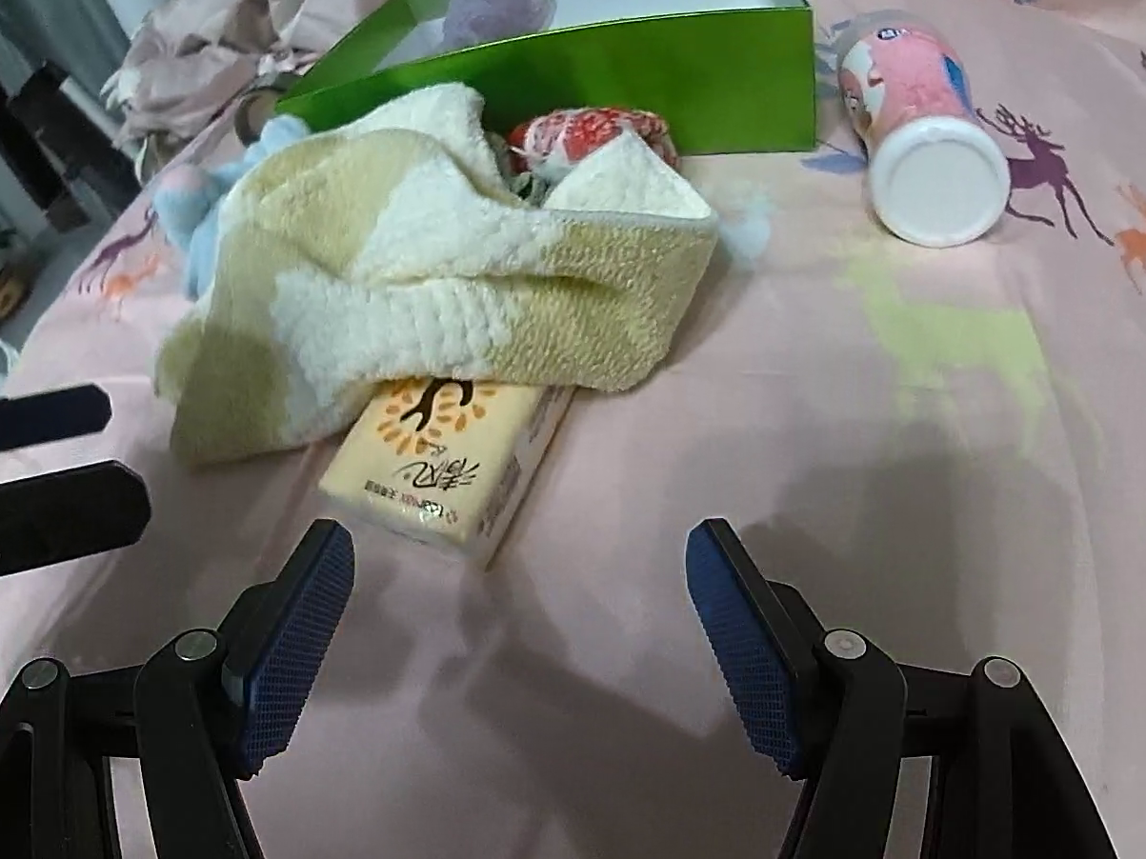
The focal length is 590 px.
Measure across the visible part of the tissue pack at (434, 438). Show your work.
Actual size ~ 5.3 cm
Edge pixels: (367, 405), (530, 486)
Size in the image = sqrt((530 - 367)**2 + (486 - 405)**2) = 182 px
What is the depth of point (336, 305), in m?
0.157
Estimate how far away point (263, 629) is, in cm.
7.6
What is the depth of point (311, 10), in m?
0.490
